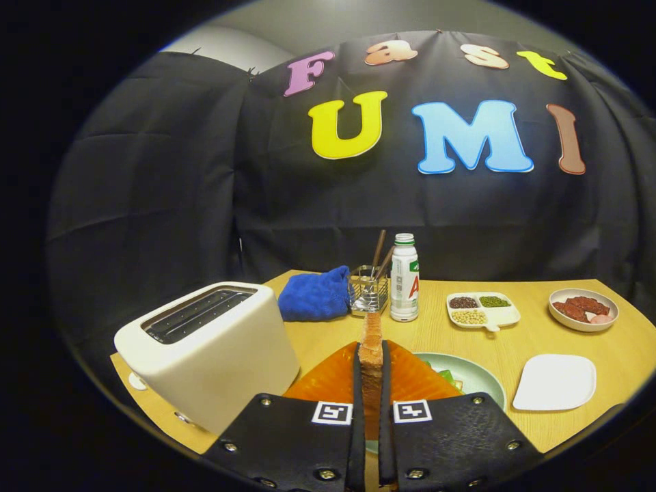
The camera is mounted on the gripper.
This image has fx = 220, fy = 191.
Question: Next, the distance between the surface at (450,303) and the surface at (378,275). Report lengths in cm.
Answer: 19 centimeters.

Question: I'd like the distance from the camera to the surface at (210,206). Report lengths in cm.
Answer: 96 centimeters.

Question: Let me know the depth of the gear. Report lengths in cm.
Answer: I don't see the gear anywhere in the frame.

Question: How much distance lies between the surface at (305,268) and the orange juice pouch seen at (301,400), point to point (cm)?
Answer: I can't spot any orange juice pouch.

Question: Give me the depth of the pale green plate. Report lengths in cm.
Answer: 17 centimeters.

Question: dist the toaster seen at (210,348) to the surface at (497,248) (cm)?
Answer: 70 centimeters.

